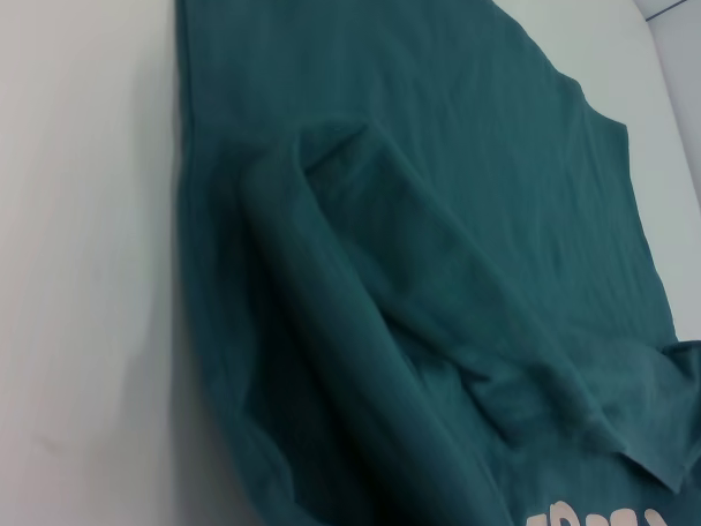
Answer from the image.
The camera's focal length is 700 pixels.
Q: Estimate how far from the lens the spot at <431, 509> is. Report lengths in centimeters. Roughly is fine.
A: 24 cm
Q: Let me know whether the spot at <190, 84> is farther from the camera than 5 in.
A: yes
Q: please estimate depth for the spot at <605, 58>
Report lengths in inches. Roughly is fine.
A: 31 in
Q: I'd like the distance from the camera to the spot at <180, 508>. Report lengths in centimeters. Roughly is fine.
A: 19 cm
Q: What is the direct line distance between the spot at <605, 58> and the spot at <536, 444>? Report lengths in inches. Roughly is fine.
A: 23 in
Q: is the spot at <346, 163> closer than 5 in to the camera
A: no
